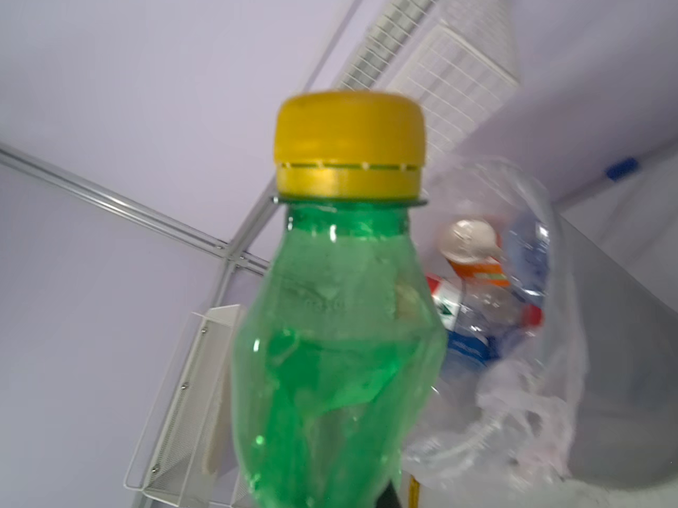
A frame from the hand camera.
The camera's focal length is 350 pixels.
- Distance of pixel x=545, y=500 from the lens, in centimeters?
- That's 45.3 centimeters.
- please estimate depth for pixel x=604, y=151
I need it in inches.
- It's 20.5 inches away.
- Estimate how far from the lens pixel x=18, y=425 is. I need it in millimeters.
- I'd estimate 595 millimeters.
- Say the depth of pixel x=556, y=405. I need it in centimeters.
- It's 22.5 centimeters away.
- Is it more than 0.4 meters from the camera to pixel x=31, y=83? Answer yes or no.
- Yes.
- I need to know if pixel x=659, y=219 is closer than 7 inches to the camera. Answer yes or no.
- No.
